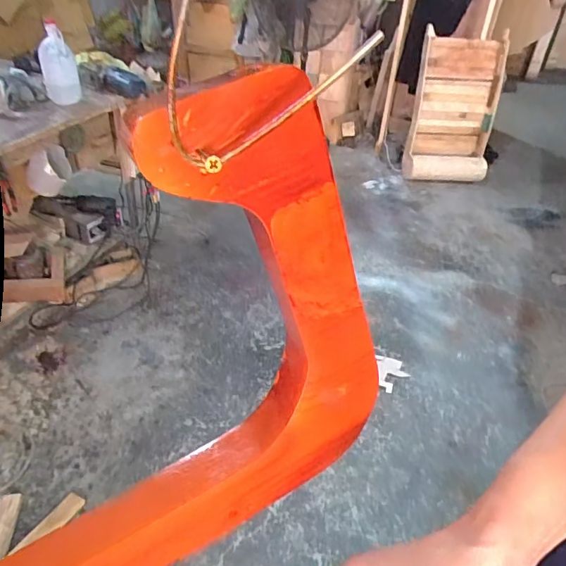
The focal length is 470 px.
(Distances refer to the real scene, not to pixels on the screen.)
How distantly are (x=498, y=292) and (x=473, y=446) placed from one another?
780 mm

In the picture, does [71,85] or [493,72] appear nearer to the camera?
[71,85]

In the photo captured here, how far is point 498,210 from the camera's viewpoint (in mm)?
2478

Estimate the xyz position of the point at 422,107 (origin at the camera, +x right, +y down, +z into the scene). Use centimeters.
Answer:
(76.7, -96.9, 261.9)

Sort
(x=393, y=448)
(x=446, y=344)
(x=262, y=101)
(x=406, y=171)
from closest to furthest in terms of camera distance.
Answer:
(x=262, y=101) → (x=393, y=448) → (x=446, y=344) → (x=406, y=171)

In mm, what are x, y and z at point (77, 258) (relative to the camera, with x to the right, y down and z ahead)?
(-816, -99, 1888)

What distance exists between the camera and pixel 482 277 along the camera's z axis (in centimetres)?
210.2

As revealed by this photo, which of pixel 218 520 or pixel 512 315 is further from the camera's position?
pixel 512 315

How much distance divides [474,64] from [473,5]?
29.0cm

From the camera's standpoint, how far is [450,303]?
1.947 m

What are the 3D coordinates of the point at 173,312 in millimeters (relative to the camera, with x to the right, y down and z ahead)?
(-436, 119, 1889)

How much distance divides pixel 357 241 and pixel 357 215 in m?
0.256

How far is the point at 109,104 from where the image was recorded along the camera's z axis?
1659mm

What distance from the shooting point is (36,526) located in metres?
1.161

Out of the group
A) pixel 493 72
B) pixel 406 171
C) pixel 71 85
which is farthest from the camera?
pixel 406 171

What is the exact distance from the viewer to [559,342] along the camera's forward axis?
1.741 meters

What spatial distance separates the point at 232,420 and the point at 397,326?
2.461ft

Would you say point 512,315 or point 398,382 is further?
point 512,315

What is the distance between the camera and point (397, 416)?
154.0 cm

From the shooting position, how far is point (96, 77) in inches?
69.58

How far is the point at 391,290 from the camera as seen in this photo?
1983 millimetres

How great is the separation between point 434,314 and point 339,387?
63.87 inches

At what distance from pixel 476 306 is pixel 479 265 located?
12.44 inches
